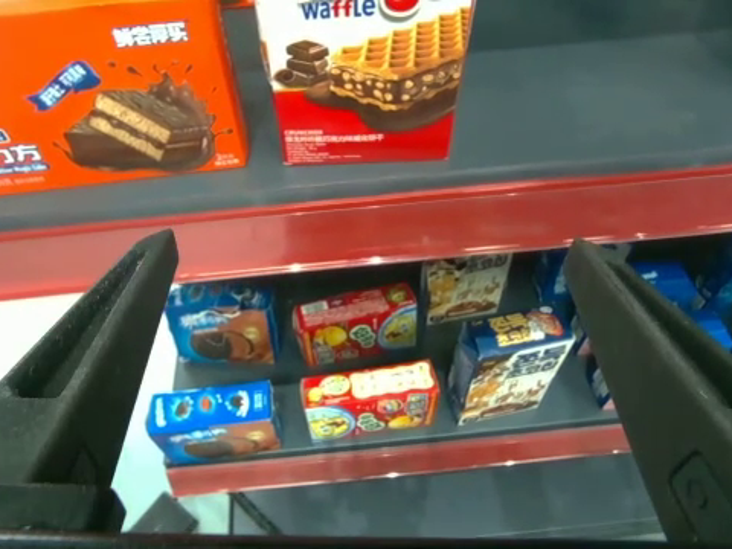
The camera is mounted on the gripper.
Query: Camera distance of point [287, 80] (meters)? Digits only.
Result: 0.230
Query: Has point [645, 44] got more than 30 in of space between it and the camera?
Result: Nope.
